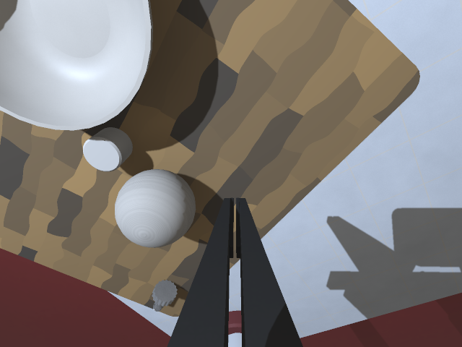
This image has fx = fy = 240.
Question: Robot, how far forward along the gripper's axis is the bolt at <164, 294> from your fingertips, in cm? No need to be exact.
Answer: 10

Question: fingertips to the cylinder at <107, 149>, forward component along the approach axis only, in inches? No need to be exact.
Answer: 4

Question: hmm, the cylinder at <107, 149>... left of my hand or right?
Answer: left

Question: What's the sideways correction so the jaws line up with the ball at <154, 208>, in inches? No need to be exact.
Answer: left by 2

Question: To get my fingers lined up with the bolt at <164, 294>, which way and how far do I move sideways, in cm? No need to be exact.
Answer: left by 8

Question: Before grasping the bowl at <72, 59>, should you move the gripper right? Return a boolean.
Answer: False

